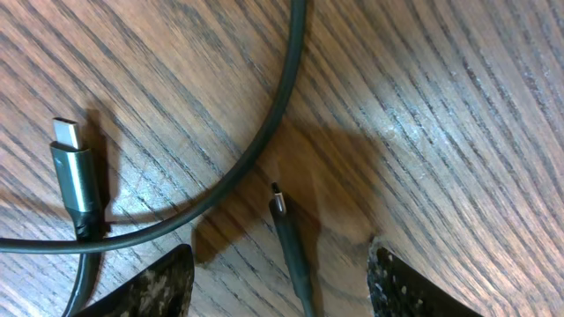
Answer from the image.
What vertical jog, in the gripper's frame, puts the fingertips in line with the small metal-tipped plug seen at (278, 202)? up 21 millimetres
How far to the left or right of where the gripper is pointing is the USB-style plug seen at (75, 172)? left 58 millimetres
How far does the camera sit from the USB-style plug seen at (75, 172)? 81 millimetres
